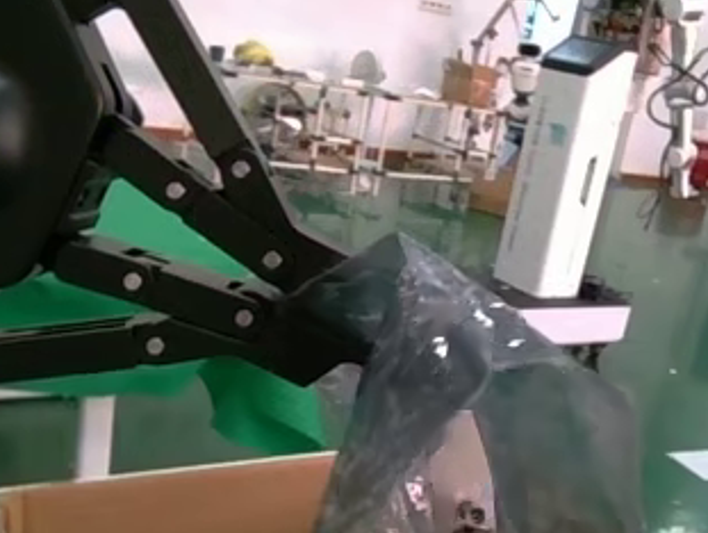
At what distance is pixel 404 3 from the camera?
600.5 cm

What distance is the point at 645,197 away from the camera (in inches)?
263.05

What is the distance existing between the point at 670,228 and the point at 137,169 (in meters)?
6.123

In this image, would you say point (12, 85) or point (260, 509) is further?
point (260, 509)

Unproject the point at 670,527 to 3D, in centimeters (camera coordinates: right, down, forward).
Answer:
(85.0, 69.9, 229.1)

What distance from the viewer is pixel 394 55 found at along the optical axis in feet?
19.912

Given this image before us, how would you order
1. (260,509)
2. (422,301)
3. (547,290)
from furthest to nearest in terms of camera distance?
(547,290) > (260,509) > (422,301)

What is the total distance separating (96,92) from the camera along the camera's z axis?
0.661 ft

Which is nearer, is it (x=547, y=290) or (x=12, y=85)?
(x=12, y=85)

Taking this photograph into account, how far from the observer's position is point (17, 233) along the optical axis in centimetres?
20.4

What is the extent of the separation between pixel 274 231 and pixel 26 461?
2.222 m

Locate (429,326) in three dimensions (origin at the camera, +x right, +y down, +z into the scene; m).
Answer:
(0.014, 0.011, 0.165)

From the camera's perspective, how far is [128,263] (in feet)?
0.687

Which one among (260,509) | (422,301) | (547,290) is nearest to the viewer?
(422,301)

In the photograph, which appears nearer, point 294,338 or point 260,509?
point 294,338

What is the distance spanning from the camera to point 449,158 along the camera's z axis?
5.757 metres

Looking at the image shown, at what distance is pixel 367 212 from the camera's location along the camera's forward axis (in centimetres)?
506.0

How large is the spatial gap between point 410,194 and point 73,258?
5390 mm

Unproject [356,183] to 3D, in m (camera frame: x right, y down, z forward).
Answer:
(0.023, -0.495, 5.496)

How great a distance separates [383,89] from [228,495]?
17.256 feet

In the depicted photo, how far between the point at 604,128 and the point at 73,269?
295.3 cm

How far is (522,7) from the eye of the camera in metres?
6.270

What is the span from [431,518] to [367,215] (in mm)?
4875
